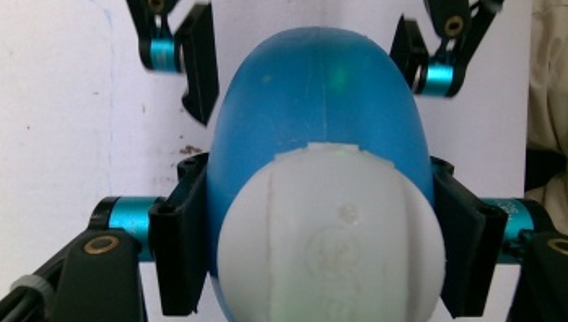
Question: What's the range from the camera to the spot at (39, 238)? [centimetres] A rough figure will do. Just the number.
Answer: 27

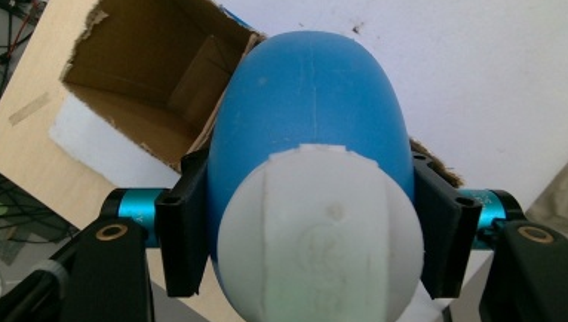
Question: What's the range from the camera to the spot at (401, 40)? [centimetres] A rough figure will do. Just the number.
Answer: 34

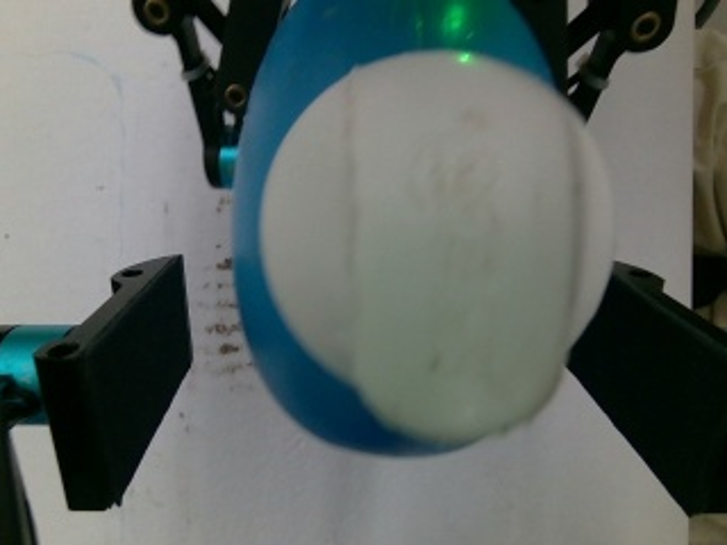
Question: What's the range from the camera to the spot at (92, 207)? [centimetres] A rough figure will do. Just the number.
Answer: 26

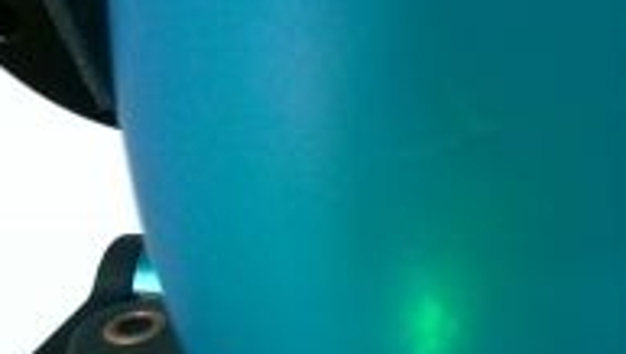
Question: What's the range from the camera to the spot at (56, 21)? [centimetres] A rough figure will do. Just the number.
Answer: 6

